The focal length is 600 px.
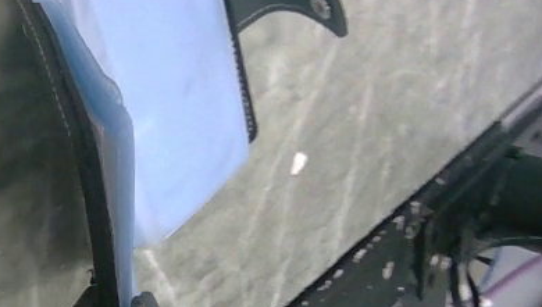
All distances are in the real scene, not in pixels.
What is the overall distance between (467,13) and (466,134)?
0.268 ft

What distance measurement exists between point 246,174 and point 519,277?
1.416 ft

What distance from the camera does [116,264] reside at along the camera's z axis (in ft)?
0.391

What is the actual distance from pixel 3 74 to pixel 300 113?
14.2 cm

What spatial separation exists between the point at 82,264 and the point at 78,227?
0.047 ft

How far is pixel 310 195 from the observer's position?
0.966 feet

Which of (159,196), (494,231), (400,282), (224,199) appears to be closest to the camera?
(159,196)

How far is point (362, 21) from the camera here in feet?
0.956

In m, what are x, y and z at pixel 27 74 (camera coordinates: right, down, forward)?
(-0.069, -0.023, 0.164)

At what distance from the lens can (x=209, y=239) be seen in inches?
9.59

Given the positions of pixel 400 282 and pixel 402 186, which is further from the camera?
pixel 400 282

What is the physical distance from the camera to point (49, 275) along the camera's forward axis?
184 mm

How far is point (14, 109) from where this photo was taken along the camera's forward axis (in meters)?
0.163

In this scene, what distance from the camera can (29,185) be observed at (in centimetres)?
17.2

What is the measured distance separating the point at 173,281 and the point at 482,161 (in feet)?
0.897

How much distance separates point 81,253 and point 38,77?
0.062 meters

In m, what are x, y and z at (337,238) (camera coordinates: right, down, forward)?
(0.033, 0.045, 0.326)

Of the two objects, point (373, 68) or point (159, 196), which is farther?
point (373, 68)

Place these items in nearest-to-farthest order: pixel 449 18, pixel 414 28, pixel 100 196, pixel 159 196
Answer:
pixel 100 196, pixel 159 196, pixel 414 28, pixel 449 18

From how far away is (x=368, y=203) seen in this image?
0.343 m

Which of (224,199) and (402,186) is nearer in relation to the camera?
(224,199)

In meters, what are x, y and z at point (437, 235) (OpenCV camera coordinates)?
(0.102, 0.053, 0.404)

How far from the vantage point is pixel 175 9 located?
17.3 centimetres
